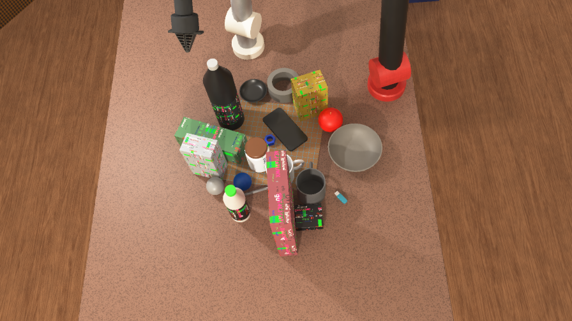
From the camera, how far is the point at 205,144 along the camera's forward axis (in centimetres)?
142.6

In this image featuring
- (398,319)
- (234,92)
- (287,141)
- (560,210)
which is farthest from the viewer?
(560,210)

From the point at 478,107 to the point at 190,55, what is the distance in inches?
64.45

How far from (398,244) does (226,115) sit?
649 mm

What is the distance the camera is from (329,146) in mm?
1545

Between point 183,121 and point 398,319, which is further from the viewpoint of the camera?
point 183,121

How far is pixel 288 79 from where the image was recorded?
1.697 m

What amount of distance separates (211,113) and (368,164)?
55.2 centimetres

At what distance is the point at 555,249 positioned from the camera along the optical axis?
7.576 ft

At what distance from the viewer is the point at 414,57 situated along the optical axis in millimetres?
2831

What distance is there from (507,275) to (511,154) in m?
0.631

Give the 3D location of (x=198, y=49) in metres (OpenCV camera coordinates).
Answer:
(-0.318, -0.401, 1.791)

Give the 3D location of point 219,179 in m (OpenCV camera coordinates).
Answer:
(-0.202, 0.060, 1.513)

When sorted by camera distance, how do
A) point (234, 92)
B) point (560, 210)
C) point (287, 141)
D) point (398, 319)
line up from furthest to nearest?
point (560, 210)
point (287, 141)
point (234, 92)
point (398, 319)

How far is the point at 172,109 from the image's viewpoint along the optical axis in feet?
5.540

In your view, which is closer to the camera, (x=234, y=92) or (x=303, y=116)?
(x=234, y=92)

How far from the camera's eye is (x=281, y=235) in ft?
4.137

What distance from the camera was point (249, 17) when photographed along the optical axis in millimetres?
1612

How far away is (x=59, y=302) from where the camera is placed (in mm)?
2370

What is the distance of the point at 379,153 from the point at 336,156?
0.134 meters

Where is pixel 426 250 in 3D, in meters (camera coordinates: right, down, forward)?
(0.404, 0.259, 1.420)

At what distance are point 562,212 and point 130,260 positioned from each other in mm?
2014
